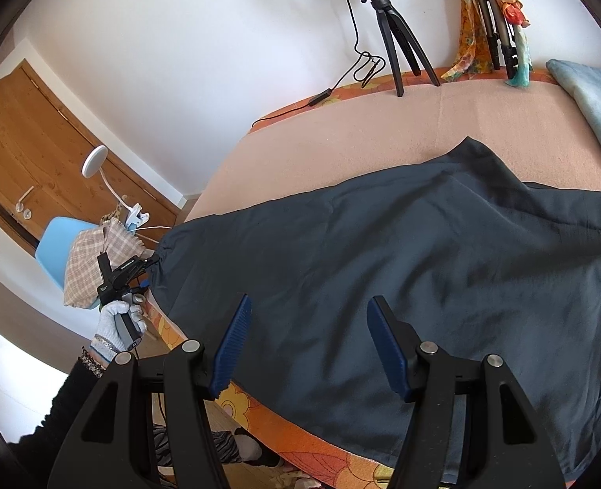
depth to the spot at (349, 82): 47 centimetres
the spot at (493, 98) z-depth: 22 centimetres
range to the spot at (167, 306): 39 centimetres
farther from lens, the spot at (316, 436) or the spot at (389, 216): The spot at (389, 216)
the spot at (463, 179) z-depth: 19 centimetres
